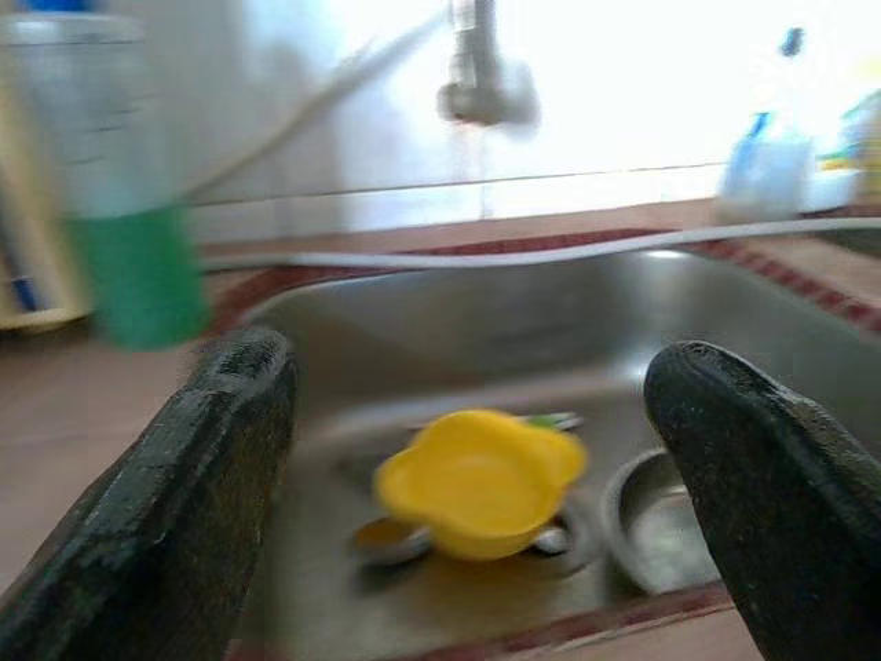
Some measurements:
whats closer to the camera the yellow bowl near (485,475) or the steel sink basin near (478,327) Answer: yellow bowl
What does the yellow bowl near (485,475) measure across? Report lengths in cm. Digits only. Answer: 10.5
